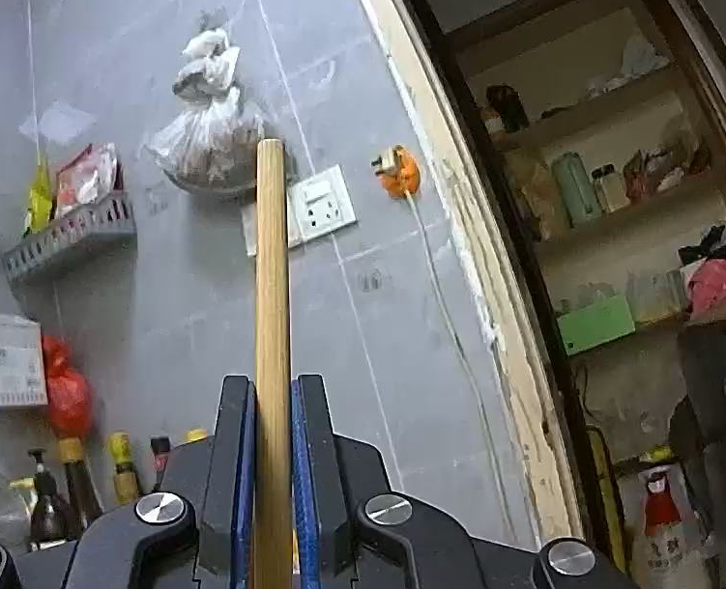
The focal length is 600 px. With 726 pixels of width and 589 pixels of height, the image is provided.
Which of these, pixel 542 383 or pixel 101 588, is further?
pixel 542 383

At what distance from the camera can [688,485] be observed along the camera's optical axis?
4.795ft

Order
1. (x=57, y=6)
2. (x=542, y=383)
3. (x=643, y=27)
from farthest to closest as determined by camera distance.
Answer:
(x=643, y=27) > (x=57, y=6) > (x=542, y=383)

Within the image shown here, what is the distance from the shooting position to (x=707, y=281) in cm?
155.6

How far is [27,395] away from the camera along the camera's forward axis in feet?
2.744

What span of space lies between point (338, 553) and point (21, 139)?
1.247 m

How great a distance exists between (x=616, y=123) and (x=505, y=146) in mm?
429

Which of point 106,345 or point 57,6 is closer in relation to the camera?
point 106,345

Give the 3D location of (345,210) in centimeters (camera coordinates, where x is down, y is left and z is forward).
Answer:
(-11.4, 2.3, 81.2)

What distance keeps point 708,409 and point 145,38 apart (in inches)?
57.03

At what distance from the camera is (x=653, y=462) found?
1.672 metres

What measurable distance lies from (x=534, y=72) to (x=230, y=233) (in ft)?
5.286

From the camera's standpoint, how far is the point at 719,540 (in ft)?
4.261

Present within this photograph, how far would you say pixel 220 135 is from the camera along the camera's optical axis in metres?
0.790

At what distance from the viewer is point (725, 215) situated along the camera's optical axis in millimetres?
1762

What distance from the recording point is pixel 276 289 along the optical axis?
4.94 inches

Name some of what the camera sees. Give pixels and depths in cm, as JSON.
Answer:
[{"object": "thicker wooden stick", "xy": [271, 290], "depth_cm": 12.5}, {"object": "doorway", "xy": [655, 173], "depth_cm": 184.5}]

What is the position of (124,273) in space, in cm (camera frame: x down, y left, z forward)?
(-3.2, 40.7, 96.2)
